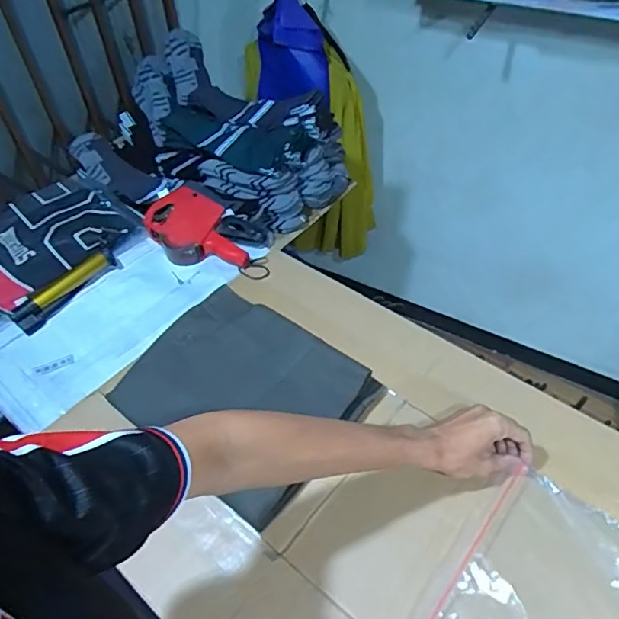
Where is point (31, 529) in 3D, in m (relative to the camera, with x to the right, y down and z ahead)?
(-0.154, 0.122, 0.290)

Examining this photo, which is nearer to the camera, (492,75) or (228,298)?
(228,298)

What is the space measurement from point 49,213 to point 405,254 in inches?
51.37

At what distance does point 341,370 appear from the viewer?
2.330 feet

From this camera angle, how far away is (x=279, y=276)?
2.914 ft

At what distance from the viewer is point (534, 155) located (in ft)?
5.61

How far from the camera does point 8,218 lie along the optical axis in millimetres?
1030

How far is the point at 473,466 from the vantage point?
1.950 ft

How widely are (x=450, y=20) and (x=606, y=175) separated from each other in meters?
0.67

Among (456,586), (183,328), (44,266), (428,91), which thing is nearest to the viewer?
(456,586)

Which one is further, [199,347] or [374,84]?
[374,84]

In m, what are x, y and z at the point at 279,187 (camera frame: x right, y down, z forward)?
(-0.064, -0.260, 1.114)

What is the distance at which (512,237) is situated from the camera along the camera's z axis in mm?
1840

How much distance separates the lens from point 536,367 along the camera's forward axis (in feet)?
6.13

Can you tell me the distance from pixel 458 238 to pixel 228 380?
140.6 cm

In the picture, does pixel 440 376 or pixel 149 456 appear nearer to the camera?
pixel 149 456

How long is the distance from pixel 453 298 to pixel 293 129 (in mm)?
1081

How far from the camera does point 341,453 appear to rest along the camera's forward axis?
0.52 meters

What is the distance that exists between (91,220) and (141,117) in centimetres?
40.8

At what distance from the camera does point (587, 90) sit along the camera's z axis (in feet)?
4.97

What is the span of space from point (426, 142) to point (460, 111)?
0.14 metres

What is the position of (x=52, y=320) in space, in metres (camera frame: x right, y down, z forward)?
(-0.419, 0.018, 0.852)

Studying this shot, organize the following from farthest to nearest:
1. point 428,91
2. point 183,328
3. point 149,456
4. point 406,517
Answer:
point 428,91, point 183,328, point 406,517, point 149,456
